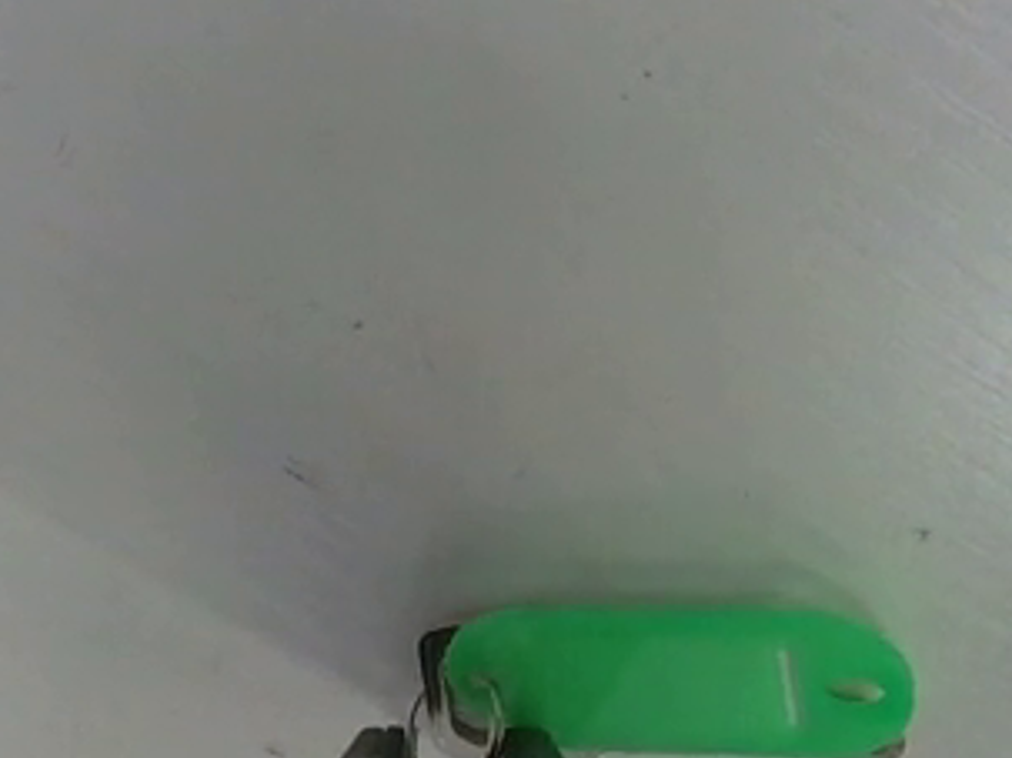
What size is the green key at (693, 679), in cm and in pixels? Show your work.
Actual size ≈ 4.8 cm
Opposite edges: (445, 669), (912, 688)
Apparent size = sqrt((912 - 445)^2 + (688 - 669)^2) = 467 px
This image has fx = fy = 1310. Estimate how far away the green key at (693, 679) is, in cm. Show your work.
Distance = focal length * actual size / apparent size = 1310 * 4.8 / 467 = 13.5 cm
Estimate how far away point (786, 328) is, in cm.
11.5
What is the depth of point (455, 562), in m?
0.14
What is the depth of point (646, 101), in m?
0.11
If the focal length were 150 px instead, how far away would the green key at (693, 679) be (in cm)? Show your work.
Distance = focal length * actual size / apparent size = 150 * 4.8 / 467 = 1.5 cm
